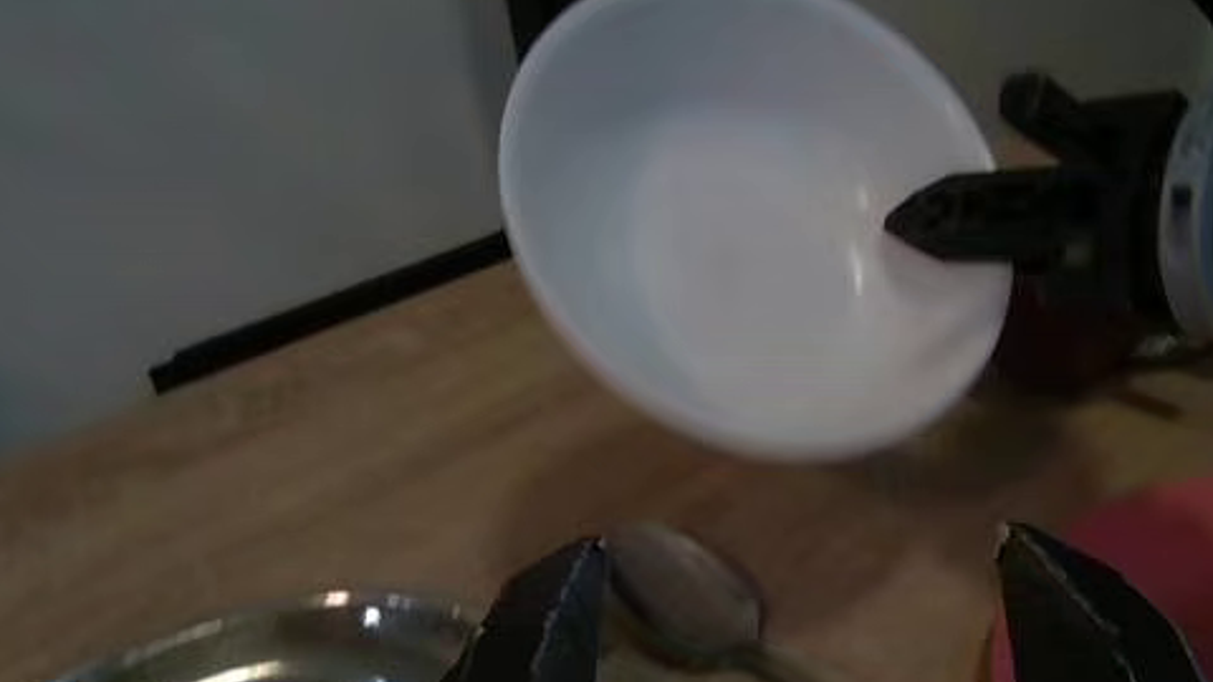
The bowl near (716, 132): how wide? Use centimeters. 15.4 centimeters
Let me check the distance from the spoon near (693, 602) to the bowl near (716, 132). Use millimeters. 151 millimeters
